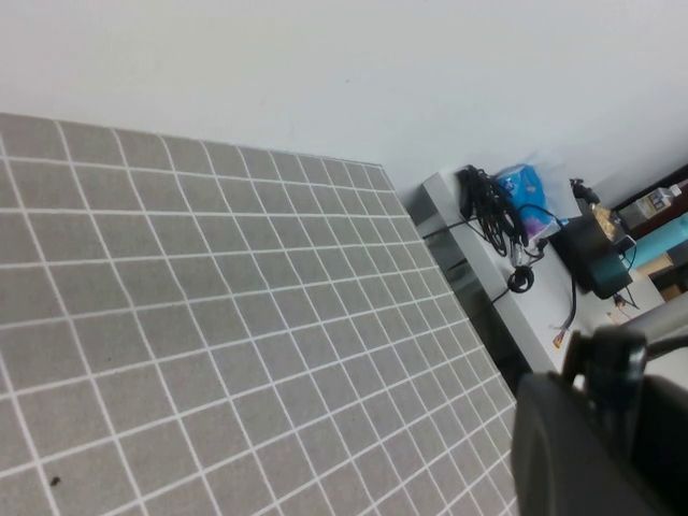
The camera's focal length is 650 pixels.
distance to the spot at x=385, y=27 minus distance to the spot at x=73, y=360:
7 inches
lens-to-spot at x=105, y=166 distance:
19 inches
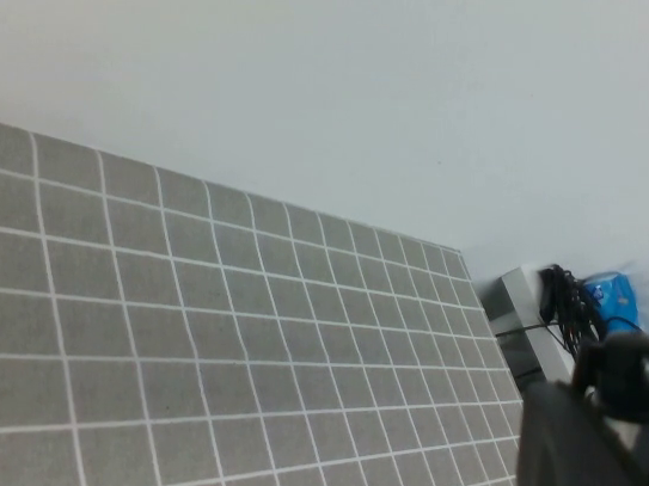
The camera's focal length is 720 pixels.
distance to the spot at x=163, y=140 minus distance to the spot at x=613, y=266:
-23 inches
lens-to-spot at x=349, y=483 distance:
22 inches
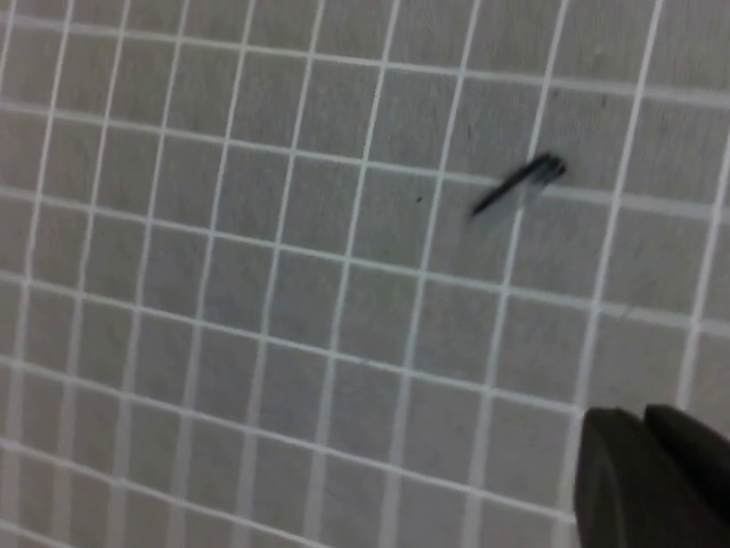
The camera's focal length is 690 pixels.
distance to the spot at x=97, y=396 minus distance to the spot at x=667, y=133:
4 inches
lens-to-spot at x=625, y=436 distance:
4 inches
